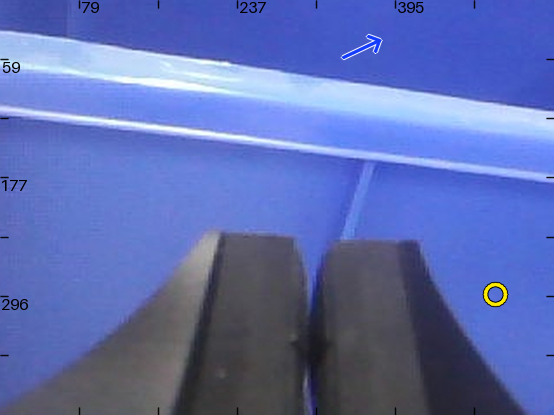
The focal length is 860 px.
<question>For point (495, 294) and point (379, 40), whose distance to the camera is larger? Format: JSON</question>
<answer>{"estimate": "point (379, 40)"}</answer>
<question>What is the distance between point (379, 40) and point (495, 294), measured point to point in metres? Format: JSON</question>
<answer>{"estimate_m": 0.325}</answer>
